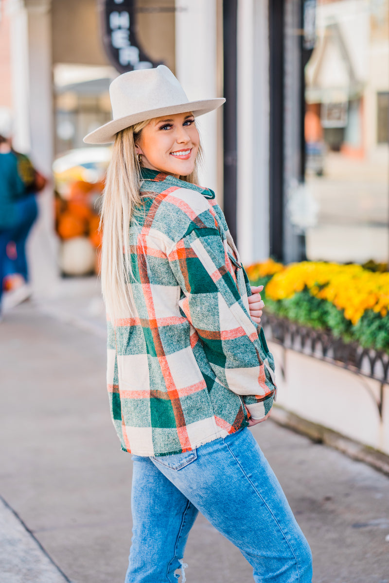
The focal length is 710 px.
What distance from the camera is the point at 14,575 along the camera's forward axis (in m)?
2.79

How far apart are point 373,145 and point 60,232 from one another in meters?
5.70

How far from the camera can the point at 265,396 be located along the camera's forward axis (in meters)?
1.83

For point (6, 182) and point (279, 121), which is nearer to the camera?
point (279, 121)

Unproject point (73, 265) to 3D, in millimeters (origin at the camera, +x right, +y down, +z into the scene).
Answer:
(-1679, -361, 9875)

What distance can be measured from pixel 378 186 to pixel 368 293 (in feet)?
4.91

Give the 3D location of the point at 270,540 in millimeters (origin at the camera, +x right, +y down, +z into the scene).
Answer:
(193, 633, 1801)

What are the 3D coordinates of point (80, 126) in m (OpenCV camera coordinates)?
(-1.91, -2.77, 11.91)

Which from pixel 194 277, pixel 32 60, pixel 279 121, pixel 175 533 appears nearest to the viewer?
pixel 194 277

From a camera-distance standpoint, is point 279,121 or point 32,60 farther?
point 32,60

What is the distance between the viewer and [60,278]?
984cm

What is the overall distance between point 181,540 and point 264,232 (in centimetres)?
398

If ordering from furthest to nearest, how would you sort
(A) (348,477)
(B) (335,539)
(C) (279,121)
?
(C) (279,121), (A) (348,477), (B) (335,539)

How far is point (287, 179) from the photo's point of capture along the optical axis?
5703mm

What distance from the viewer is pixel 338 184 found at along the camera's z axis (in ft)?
17.5

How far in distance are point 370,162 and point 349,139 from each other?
10.2 inches

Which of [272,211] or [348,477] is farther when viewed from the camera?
[272,211]

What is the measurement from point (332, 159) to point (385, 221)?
67 cm

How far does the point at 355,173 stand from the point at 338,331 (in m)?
1.69

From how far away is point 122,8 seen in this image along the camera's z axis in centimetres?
581

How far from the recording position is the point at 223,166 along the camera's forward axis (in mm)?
6082

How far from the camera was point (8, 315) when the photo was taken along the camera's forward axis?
26.1ft

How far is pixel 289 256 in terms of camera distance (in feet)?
18.9
